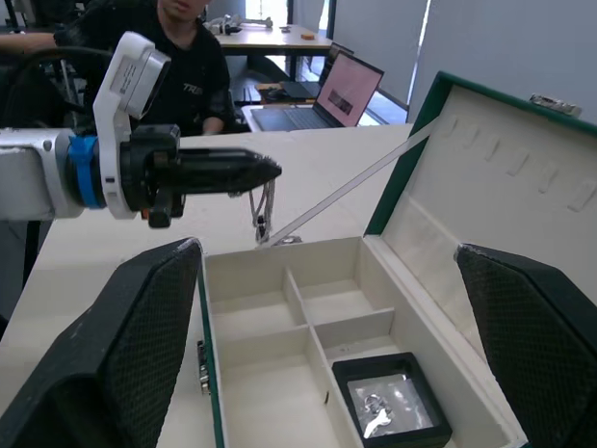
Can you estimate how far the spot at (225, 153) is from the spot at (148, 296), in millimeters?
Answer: 222
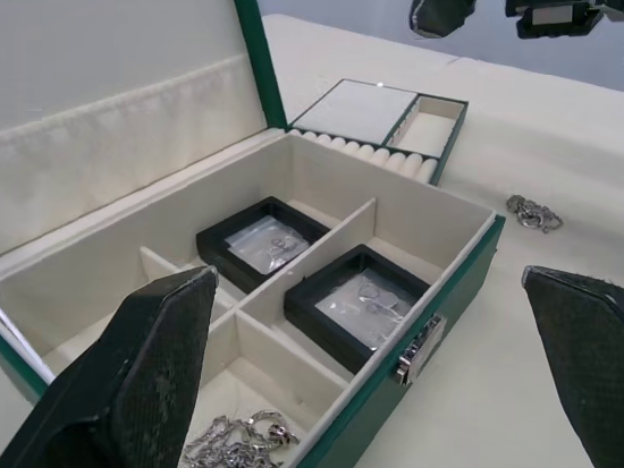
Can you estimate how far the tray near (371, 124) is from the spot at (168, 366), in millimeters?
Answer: 402
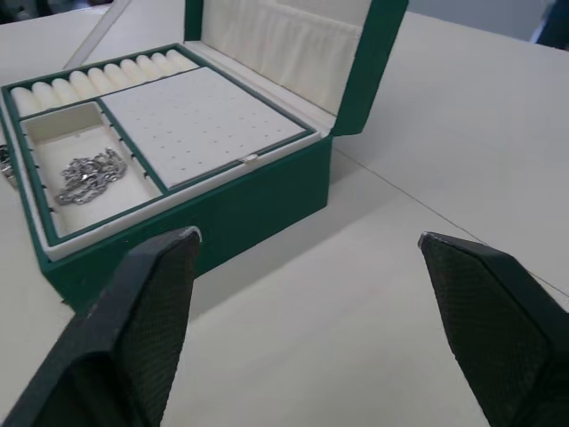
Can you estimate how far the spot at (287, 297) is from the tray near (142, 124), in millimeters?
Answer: 143
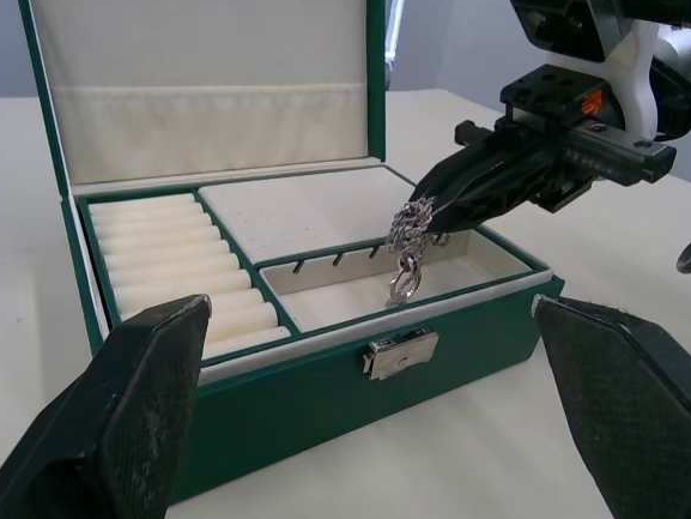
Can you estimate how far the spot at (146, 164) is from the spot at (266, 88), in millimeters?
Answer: 96
